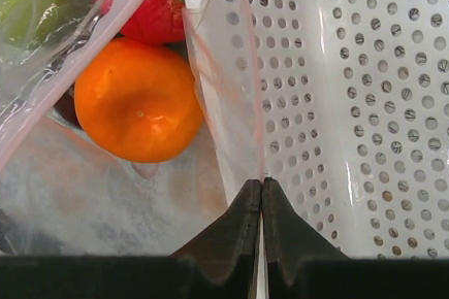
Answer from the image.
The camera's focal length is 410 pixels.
In terms of width, is the orange located at (137, 107) smaller than 60 mm? (Y/N)
N
Image-space vertical direction needed to move the orange located at (137, 107) onto the white perforated plastic basket located at (424, 14): up or down?
up
Relative to the orange located at (137, 107), is the white perforated plastic basket located at (424, 14) on the left or the right in the image?
right
